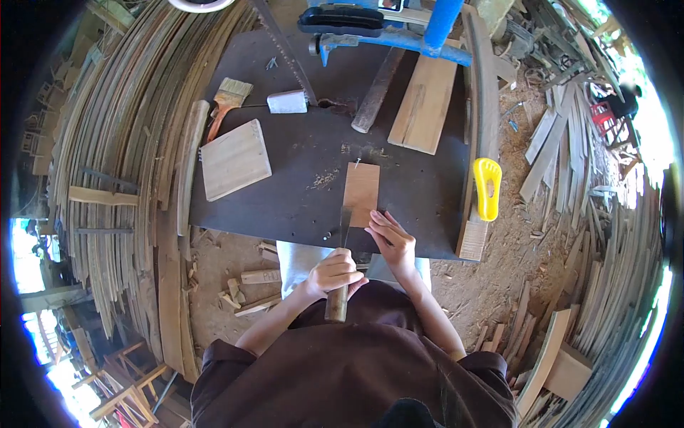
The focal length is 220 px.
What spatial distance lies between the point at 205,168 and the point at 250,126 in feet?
0.504

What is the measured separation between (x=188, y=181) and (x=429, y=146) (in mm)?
571

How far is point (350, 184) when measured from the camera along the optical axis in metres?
0.443

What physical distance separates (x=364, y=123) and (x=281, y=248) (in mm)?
336

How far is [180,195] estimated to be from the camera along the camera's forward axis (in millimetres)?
442

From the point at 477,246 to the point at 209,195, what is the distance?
634 millimetres

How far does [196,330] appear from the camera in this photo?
1.159 meters

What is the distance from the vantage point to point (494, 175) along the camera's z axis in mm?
351

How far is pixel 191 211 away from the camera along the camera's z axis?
0.486 metres

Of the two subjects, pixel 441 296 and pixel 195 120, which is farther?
pixel 441 296

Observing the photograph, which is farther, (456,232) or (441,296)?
(441,296)

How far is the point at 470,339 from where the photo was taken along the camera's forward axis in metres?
1.143

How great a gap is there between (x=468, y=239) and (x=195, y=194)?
0.677 meters

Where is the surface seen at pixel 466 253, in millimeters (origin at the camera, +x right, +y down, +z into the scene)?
(269, 81, 428)

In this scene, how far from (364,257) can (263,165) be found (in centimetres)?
50.7

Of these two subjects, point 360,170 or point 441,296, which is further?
point 441,296

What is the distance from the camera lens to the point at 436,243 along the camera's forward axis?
0.452m

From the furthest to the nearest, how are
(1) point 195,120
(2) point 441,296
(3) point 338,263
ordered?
1. (2) point 441,296
2. (1) point 195,120
3. (3) point 338,263

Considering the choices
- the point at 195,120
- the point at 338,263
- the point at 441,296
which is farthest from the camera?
the point at 441,296

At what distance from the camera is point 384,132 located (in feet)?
1.507

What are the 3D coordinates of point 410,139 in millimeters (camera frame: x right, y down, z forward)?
(137, -165, 426)

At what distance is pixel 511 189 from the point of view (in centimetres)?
121.1

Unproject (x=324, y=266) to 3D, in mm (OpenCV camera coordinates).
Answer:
(-35, 80, 352)
